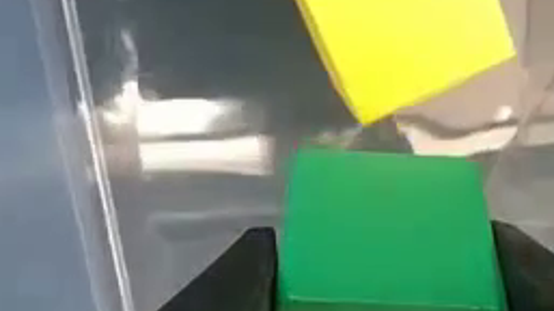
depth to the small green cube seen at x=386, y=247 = 9.3 cm.
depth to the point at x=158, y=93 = 16.8 cm.
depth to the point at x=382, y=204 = 10.0 cm.
